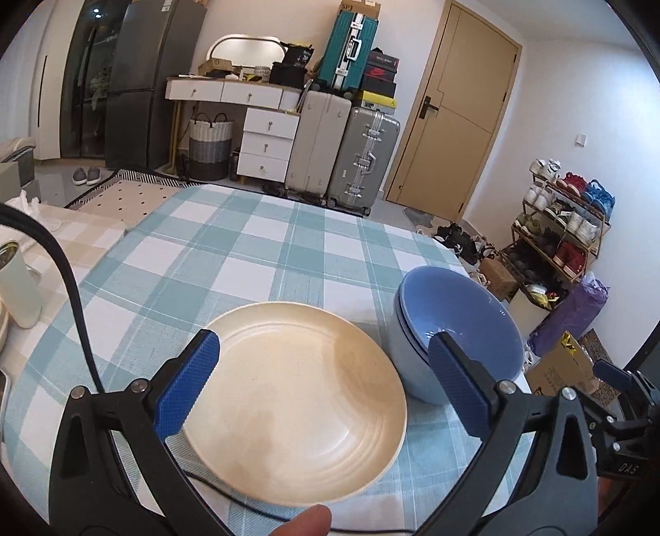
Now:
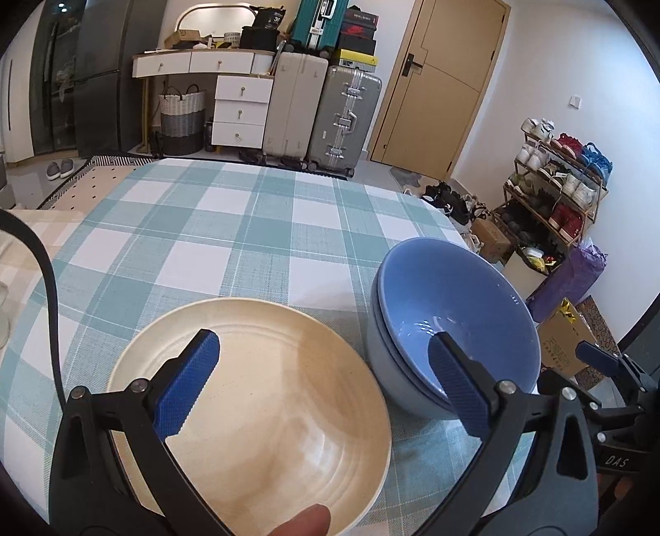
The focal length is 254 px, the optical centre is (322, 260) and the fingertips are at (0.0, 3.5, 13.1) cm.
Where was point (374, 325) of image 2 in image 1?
[398, 328]
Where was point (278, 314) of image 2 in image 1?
[318, 317]
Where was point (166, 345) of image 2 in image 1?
[226, 335]
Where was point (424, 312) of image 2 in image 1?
[430, 325]
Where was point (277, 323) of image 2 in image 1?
[317, 324]
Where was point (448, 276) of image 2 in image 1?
[452, 298]
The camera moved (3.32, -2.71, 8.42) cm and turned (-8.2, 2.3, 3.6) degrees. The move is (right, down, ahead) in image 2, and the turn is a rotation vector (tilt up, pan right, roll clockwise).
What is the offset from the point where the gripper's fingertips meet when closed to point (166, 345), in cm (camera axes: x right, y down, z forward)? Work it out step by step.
In image 1: (226, 335)
Lens distortion: too large to triangulate
Depth ≈ 21.7 cm
Right of the camera ≈ -16.1 cm
Down from the camera ≈ 8.8 cm
From the fingertips = (right, down, depth) - fingertips = (-16.1, 8.8, 21.7) - (0.0, 3.5, 13.1) = (-16.1, 5.3, 8.6) cm
Between the fingers? no
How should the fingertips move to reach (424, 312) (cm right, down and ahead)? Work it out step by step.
In image 1: (430, 325)
Lens distortion: too large to triangulate
Depth ≈ 30.7 cm
Right of the camera ≈ 13.3 cm
Down from the camera ≈ 6.7 cm
From the fingertips = (right, down, depth) - fingertips = (13.3, 6.7, 30.7) - (0.0, 3.5, 13.1) = (13.3, 3.2, 17.6) cm
Between the fingers? no
